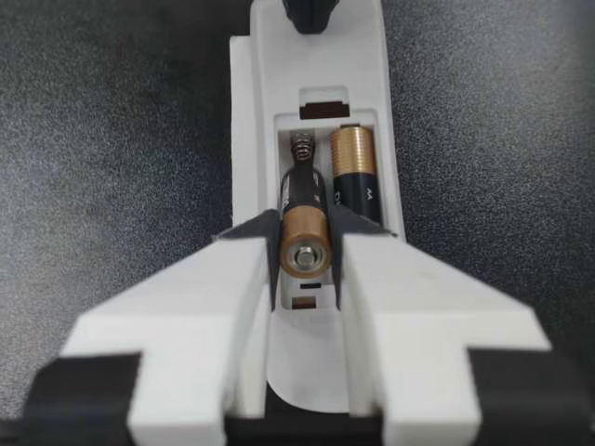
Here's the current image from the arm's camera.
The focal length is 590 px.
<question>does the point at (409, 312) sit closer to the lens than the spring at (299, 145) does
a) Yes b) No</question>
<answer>a</answer>
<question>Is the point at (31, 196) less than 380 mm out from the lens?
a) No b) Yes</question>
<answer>b</answer>
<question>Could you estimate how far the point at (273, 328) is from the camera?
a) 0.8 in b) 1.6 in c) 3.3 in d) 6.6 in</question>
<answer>d</answer>
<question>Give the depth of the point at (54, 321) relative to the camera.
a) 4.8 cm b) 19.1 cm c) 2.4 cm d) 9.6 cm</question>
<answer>b</answer>
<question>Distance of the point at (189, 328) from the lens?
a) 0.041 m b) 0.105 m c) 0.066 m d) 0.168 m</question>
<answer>c</answer>
